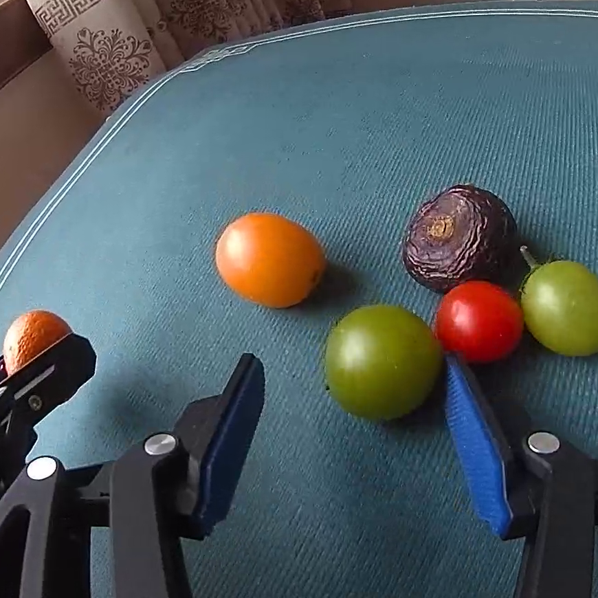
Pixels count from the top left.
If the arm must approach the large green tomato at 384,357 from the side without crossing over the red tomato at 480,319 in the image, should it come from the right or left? left
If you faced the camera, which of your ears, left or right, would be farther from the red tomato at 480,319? right
